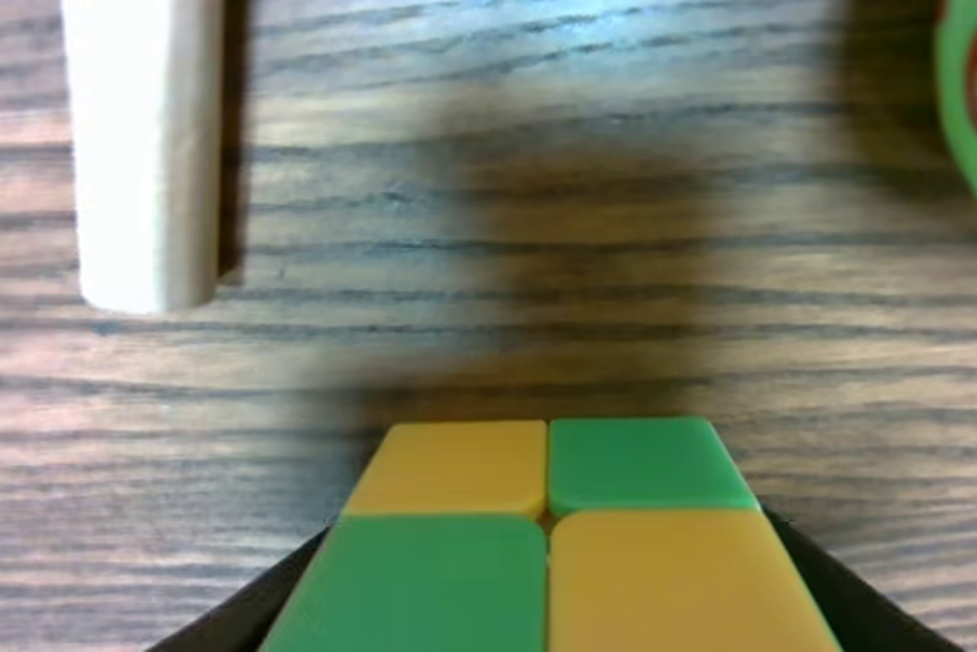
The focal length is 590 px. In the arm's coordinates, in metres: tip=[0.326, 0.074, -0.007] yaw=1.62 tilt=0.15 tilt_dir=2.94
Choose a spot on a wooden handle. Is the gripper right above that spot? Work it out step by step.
Wooden handle: pixel (145, 44)
Spot straight below the gripper: (550, 529)
Offset right in the image ≈ -0.046 m
Offset up in the image ≈ 0.071 m
Image right, in the arm's axes = (cos(yaw), sin(yaw)) = (cos(1.62), sin(1.62)) = (-0.049, 0.999)
Image up, in the arm's axes = (-sin(yaw), cos(yaw)) = (-0.999, -0.049)
Move = offset right * image right + offset up * image up = -0.046 * (-0.049, 0.999) + 0.071 * (-0.999, -0.049) = (-0.069, -0.049) m
Target = tip + move = (0.326, 0.074) + (-0.069, -0.049) = (0.257, 0.025) m
Length of the move = sqrt((-0.069)^2 + (-0.049)^2) = 0.085 m
Lined up (within 0.02 m)? 0.085 >= 0.02, so no
